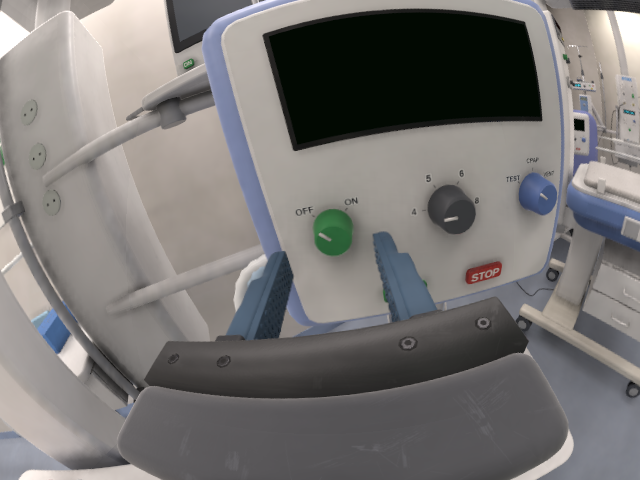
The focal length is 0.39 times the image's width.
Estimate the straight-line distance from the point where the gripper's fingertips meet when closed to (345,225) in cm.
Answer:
2.4

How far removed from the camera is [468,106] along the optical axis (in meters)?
0.133

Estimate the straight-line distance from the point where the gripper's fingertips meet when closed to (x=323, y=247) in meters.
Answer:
0.015

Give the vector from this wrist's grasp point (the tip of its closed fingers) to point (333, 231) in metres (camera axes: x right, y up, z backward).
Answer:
(0.002, 0.015, -0.008)

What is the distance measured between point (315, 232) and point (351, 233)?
2.4cm

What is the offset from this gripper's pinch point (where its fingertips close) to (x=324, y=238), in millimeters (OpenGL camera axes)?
(-4, 11, -9)

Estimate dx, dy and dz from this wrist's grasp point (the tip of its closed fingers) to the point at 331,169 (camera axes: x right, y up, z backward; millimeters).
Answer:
(1, 58, -12)

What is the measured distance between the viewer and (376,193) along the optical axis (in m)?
0.170

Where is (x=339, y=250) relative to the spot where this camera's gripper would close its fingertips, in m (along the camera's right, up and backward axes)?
(0.006, 0.003, -0.014)

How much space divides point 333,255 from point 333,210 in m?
0.032

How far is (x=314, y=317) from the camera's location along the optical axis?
8.97 inches

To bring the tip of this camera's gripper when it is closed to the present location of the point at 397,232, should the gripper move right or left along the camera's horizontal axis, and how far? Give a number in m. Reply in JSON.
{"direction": "right", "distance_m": 0.052}

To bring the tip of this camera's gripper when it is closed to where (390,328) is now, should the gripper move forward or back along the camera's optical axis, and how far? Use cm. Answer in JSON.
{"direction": "back", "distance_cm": 9.2}

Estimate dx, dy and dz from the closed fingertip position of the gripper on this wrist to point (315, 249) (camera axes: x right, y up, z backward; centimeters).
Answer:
(-1.1, 0.2, -4.1)

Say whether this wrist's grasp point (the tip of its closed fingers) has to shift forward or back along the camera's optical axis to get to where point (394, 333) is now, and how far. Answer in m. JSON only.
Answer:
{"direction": "back", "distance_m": 0.094}

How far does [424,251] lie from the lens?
190 mm

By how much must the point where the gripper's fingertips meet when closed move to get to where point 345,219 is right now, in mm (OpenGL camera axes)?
(11, 24, -17)

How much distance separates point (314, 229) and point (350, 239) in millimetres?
28

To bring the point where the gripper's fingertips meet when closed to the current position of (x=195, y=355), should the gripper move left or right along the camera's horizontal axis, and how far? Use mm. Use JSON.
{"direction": "left", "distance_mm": 46}

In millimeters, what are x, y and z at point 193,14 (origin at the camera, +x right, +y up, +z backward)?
(-231, 412, -273)
